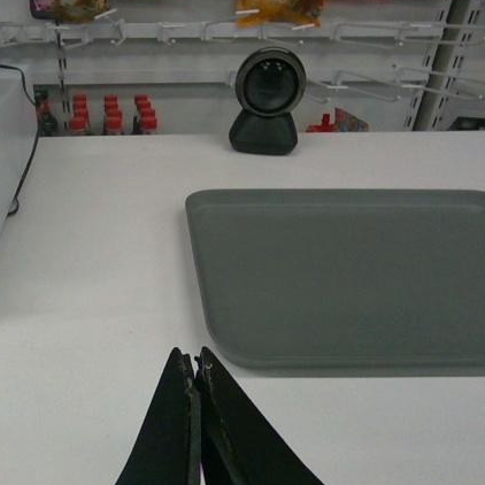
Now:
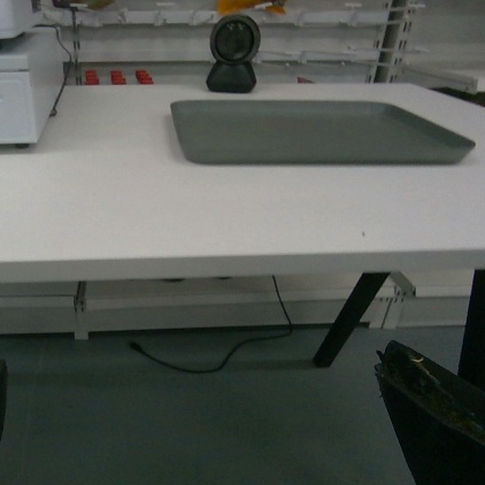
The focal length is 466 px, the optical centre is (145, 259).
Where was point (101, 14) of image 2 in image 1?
[92, 27]
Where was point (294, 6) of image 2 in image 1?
[331, 16]
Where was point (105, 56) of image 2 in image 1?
[97, 78]
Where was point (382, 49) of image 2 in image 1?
[432, 71]
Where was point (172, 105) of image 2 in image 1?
[189, 199]
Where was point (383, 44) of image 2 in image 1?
[434, 61]
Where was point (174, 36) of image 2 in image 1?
[181, 52]
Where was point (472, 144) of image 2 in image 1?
out of view
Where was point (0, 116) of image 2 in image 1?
out of view
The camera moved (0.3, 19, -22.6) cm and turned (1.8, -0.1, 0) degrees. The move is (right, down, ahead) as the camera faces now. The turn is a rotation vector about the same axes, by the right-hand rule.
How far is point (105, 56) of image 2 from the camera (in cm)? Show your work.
Same point in image 1: (97, 78)
Lens distortion: small
Without the rotation = (97, 78) rotated by (-1.8, 0.1, 0) degrees = (98, 95)
Disparity in y = 95 − 56 = 39 px
Pixels from centre = 95 − 259 = -164 px
Depth = (focal length × move down − pixels from centre × move ahead) / disparity = (466 × 19 − (-164) × (-22.6)) / 39 = (8854 − 3706.4) / 39 = 5147.6 / 39 = 132.0 cm
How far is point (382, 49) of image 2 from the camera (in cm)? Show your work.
Same point in image 1: (432, 71)
Lens distortion: too large to triangulate
Estimated depth ≈ 137.1 cm
